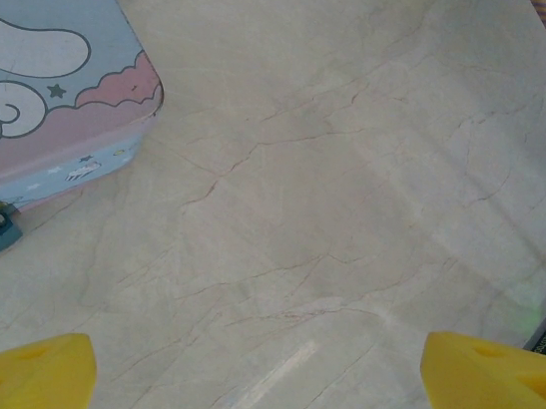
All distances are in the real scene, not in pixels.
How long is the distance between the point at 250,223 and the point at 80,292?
0.10 meters

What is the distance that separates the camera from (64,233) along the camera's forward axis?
0.645 ft

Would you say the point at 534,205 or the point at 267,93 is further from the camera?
the point at 534,205

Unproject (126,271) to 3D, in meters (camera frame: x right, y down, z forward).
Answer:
(-0.079, 0.036, 0.206)

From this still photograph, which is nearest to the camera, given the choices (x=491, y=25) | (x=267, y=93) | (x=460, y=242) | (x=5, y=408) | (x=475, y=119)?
(x=5, y=408)

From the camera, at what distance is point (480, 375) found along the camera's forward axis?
0.238 ft

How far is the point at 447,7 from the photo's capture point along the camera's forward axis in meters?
0.38

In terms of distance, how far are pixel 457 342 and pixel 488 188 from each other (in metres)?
0.31

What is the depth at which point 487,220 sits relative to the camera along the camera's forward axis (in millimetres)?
341

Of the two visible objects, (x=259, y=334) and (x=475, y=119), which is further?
(x=475, y=119)

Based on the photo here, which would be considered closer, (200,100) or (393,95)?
(200,100)

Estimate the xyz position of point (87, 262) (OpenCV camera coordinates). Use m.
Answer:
(-0.097, 0.030, 0.199)

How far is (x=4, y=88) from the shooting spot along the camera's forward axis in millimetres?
132

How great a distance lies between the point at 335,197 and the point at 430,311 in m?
0.11

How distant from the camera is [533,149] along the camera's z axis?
0.39 metres

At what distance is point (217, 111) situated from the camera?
0.25 metres

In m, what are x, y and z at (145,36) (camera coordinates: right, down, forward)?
(-0.079, -0.104, 0.238)

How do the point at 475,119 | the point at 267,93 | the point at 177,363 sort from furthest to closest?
the point at 475,119 > the point at 267,93 > the point at 177,363

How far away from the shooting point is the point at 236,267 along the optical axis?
234 mm

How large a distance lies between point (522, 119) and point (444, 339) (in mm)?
389

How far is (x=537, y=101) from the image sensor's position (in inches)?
16.24

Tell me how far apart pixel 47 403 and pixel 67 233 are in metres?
0.14

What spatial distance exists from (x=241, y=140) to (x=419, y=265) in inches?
6.42
